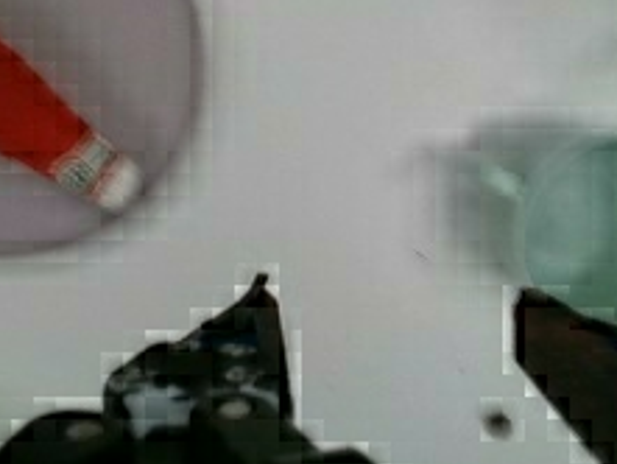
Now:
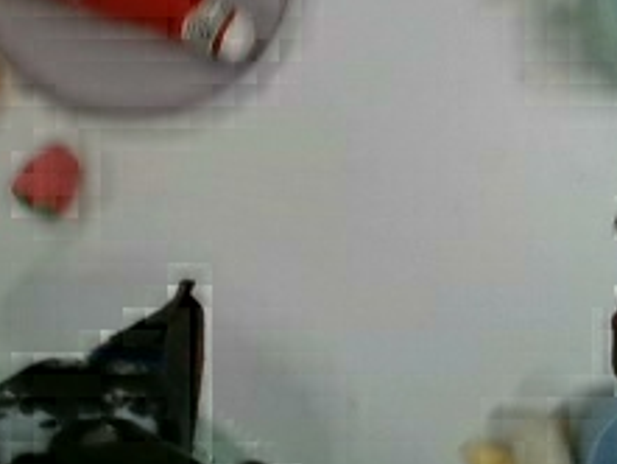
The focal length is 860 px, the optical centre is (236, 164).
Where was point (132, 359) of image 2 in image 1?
on the gripper
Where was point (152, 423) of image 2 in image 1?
on the gripper
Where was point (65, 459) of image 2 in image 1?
on the gripper
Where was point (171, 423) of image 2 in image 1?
on the gripper
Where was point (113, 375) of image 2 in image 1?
on the gripper
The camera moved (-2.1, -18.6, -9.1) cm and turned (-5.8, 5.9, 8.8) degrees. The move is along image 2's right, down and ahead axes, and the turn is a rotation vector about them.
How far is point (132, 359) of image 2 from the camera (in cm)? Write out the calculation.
In image 1: it moves with the camera, so can't triangulate
Depth ~ 12.6 cm
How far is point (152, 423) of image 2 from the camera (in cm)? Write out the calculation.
In image 1: it moves with the camera, so can't triangulate
Depth ~ 11.0 cm
